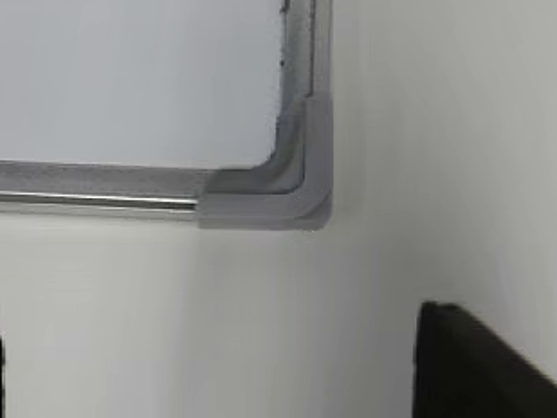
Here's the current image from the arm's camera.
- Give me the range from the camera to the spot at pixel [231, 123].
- 0.311 m.
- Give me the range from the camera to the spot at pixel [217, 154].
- 0.308 m.
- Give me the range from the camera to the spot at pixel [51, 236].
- 0.308 m.
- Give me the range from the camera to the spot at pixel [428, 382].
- 0.112 m.
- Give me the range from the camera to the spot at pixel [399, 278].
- 0.304 m.
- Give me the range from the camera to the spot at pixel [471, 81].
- 0.326 m.
